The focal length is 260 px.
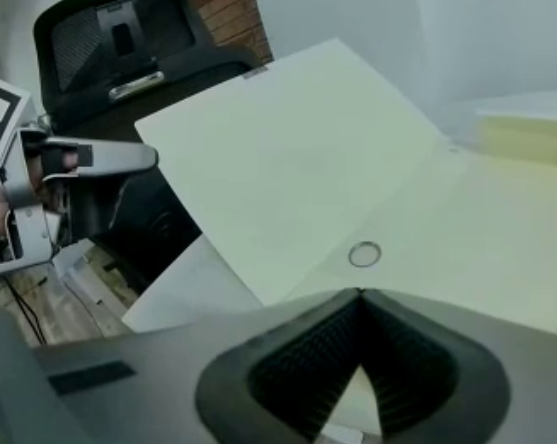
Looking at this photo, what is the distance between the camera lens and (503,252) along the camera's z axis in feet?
0.50

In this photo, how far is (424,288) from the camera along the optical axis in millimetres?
172

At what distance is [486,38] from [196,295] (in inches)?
32.35

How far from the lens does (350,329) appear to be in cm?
10.3

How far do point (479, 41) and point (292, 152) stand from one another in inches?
25.34

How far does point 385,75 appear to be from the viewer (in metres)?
0.50

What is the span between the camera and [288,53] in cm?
59.2

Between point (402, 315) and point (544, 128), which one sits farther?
point (544, 128)

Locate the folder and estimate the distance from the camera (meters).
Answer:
(539,211), 0.152 meters

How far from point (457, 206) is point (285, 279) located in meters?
0.18

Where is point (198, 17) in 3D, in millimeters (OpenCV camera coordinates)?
(-188, -382, 425)

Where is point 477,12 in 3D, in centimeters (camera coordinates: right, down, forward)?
(47.9, -52.9, 37.6)

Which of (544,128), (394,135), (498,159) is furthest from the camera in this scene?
(394,135)

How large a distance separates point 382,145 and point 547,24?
65.0 cm

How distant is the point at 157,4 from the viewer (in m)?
0.35

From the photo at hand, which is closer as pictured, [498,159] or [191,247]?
[498,159]

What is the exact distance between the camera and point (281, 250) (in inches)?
10.06

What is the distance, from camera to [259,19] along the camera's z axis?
2.389ft
